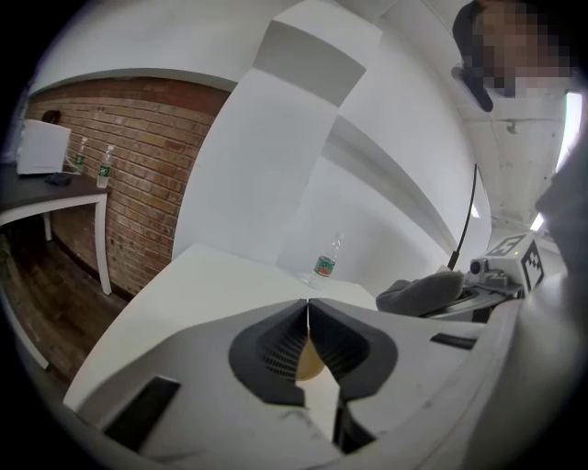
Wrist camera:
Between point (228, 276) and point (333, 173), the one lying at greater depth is point (333, 173).
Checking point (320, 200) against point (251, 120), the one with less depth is point (251, 120).
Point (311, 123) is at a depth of 0.430 metres.
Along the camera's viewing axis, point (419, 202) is 0.926 metres out.
